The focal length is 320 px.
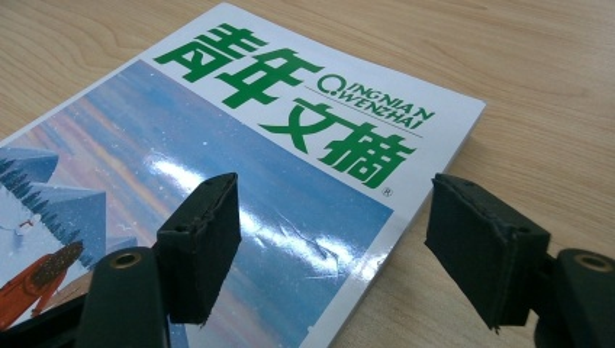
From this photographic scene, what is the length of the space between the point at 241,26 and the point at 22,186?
145 mm

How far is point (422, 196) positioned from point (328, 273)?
0.159 ft

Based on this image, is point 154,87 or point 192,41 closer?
point 154,87

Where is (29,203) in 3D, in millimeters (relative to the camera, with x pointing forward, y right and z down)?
(138, -122, 13)

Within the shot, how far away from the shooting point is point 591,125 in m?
0.167

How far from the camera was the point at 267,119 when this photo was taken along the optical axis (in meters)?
0.156

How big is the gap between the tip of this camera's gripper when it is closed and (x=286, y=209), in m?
0.025

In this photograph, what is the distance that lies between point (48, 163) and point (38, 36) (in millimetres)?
155

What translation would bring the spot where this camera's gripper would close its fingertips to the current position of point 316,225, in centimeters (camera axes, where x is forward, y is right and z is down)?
(1.1, -0.5, 1.4)

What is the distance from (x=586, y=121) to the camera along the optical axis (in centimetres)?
16.8

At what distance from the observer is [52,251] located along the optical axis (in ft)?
0.412

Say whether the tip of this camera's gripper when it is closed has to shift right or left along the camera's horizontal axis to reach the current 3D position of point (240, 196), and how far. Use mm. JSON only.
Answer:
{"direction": "left", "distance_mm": 37}

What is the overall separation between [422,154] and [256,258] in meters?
0.082

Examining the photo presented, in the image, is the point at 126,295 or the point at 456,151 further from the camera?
the point at 456,151

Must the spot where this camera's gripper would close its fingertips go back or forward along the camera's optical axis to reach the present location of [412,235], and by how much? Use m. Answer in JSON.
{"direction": "forward", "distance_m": 0.027}

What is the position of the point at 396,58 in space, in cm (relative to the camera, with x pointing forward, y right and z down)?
(20.3, 5.8, -7.4)

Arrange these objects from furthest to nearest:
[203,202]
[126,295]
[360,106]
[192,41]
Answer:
1. [192,41]
2. [360,106]
3. [203,202]
4. [126,295]

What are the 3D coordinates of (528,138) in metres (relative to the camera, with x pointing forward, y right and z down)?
(0.164, 0.116, -0.018)

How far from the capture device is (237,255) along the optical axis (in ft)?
0.394

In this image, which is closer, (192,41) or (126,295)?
(126,295)

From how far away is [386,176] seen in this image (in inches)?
5.21

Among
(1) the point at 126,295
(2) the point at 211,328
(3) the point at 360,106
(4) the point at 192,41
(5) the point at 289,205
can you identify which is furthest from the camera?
(4) the point at 192,41

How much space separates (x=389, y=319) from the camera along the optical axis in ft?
0.400

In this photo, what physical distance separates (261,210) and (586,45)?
0.231 meters

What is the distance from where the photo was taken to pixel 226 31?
0.199 m

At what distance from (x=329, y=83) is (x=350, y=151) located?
4.7 cm

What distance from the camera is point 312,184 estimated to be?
0.134m
